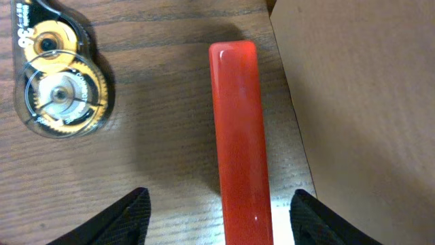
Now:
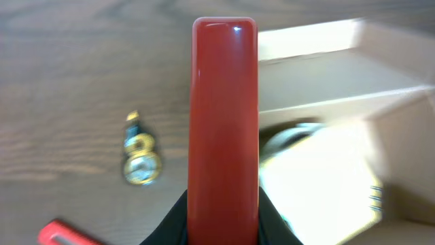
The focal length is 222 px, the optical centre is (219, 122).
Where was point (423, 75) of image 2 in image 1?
out of view
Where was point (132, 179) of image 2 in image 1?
[48, 121]
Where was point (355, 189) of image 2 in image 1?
out of view
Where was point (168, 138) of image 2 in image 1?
[119, 29]
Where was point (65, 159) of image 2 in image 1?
out of view
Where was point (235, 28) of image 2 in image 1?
moved
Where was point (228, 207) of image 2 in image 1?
moved
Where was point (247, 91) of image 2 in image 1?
moved
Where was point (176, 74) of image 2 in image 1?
out of view
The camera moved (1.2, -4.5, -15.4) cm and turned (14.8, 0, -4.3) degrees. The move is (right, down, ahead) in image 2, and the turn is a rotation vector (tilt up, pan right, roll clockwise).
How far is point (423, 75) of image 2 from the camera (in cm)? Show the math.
In image 1: out of view, so can't triangulate
Estimated depth ≈ 31.9 cm
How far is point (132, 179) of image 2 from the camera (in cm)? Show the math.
In image 1: (48, 121)
Lens distortion: small
Corrected for the turn = (48, 121) rotated by (-14.8, 0, 4.3) degrees = (42, 166)
Disparity in x = 42 - 132 = -90 px
Pixels from centre = 42 - 219 = -177 px
Depth = (focal length · move right - pixels from centre · move ahead) / disparity = (222 · 1.2 - (-177) · (-15.4)) / (-90) = (266.4 - 2725.8) / (-90) = -2459.4 / (-90) = 27.3 cm
